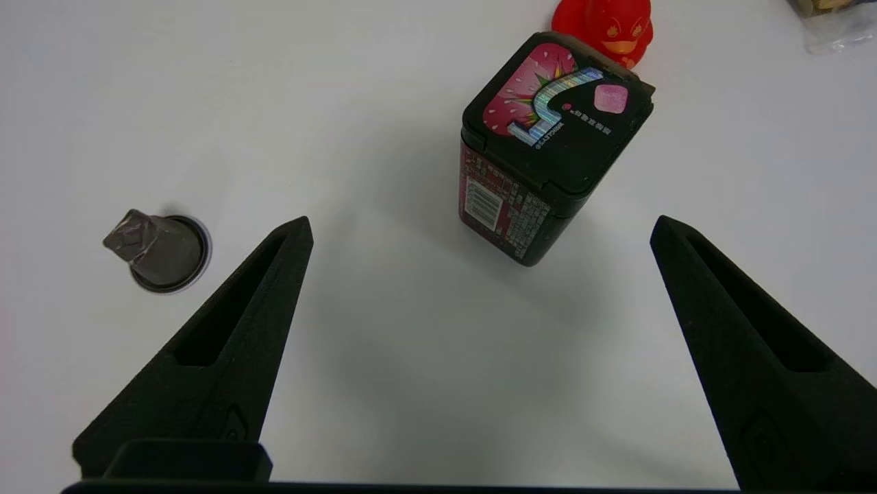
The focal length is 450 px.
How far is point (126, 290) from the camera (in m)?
0.193
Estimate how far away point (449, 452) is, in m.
0.173
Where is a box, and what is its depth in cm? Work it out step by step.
Pixel: (548, 147)
Endpoints: (477, 95), (598, 184)
Size in pixels = √((598 − 477)² + (184 − 95)²) = 150 px
Real size ≈ 4.2 cm
Distance = focal length × real size / size in pixels = 450 × 4.2 / 150 = 12.6 cm
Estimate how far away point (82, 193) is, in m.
0.207
